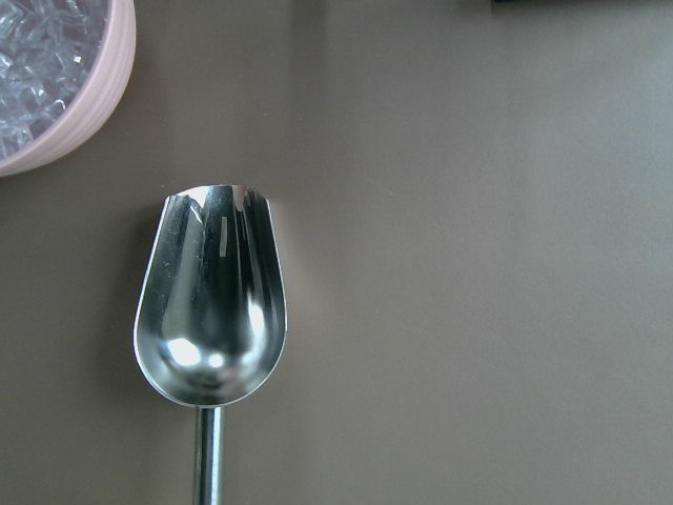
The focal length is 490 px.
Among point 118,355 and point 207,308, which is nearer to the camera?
point 207,308

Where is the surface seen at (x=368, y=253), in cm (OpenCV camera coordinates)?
(2.2, 0.2, 34.5)

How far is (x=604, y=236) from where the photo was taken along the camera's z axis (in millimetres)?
338

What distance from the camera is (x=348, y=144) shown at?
1.133 ft

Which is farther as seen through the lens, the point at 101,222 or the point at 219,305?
the point at 101,222

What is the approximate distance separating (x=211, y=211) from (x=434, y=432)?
0.220 metres

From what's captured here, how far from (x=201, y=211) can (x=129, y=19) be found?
0.123m

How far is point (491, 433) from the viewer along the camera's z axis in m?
0.343

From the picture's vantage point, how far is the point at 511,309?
0.341 meters

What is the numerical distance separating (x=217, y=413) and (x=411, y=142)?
8.91 inches

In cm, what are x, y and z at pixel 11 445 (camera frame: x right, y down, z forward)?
(-24.1, 14.4, 35.7)

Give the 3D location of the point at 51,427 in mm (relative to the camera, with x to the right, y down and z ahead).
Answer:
(-210, 130, 355)

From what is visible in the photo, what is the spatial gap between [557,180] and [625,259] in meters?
0.072

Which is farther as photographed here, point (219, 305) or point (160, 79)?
point (160, 79)

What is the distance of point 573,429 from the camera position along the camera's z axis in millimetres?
340

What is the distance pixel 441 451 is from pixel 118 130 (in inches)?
12.84

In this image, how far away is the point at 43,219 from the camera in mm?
355

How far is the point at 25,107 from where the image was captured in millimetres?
289

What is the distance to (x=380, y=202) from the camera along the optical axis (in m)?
0.345

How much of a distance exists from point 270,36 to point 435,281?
8.28 inches

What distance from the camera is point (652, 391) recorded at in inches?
13.30
